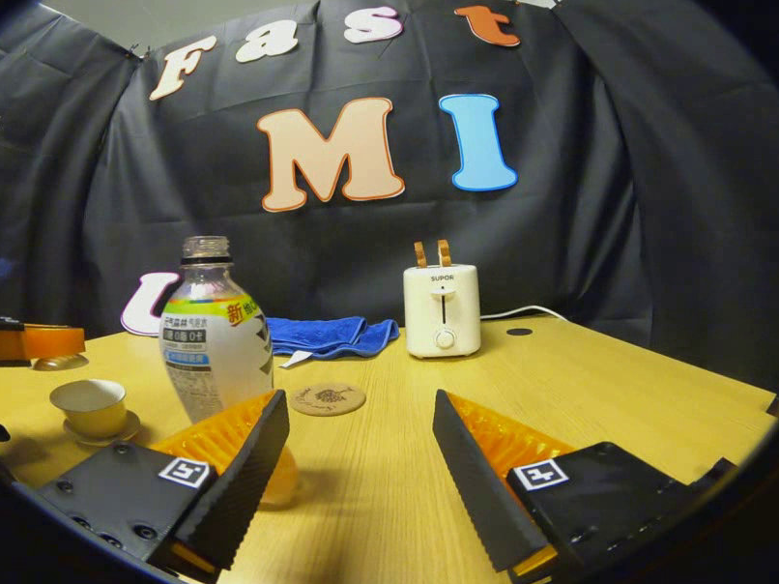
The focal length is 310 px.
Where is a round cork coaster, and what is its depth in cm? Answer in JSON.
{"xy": [331, 397], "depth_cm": 36.6}
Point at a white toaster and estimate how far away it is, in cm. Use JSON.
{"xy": [438, 286], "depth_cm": 47.7}
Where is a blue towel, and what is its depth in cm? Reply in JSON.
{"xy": [331, 337], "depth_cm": 60.8}
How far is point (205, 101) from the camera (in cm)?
82.1
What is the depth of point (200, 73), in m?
0.828
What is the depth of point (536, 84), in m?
0.628
